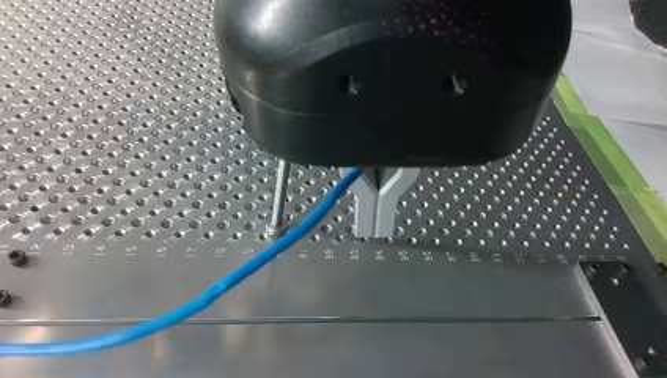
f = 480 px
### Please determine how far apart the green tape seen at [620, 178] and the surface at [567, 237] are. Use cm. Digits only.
12.7

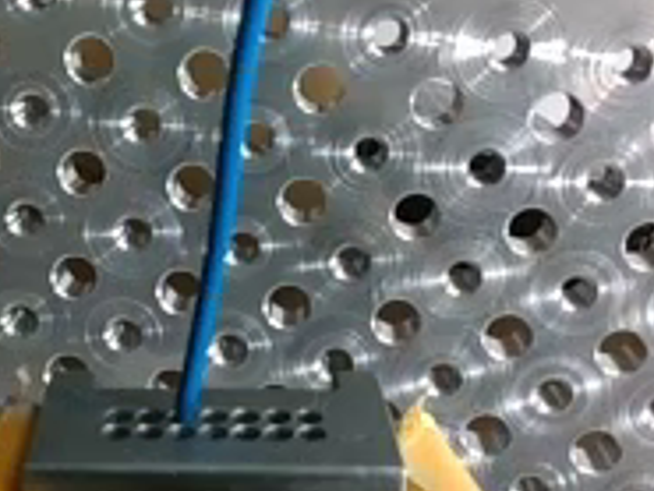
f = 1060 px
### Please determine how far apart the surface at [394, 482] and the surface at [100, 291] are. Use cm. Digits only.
9.7

